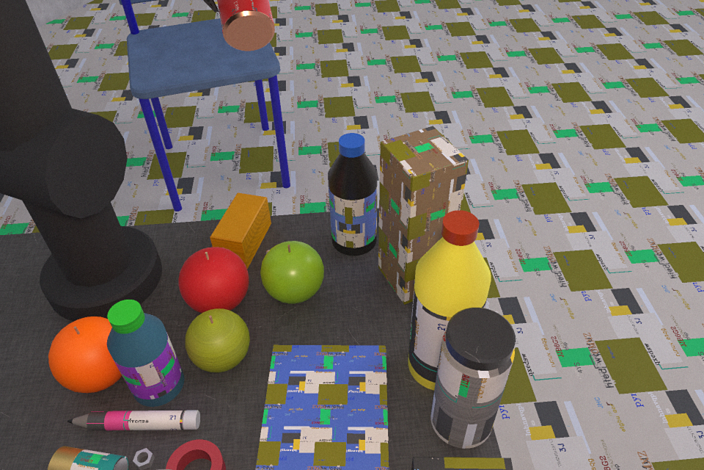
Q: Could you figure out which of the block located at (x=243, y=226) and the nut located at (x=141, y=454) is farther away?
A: The block.
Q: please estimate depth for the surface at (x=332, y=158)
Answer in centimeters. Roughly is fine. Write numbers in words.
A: Two hundred fourteen centimetres.
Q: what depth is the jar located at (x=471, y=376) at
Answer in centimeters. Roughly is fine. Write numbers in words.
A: Forty-six centimetres.
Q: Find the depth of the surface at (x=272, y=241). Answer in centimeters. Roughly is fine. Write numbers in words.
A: Seventy-six centimetres.
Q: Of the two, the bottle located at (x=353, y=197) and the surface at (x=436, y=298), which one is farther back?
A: The bottle located at (x=353, y=197).
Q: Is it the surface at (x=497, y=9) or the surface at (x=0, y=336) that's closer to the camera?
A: The surface at (x=0, y=336).
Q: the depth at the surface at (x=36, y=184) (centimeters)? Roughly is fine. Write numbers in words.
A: Fifty-three centimetres.
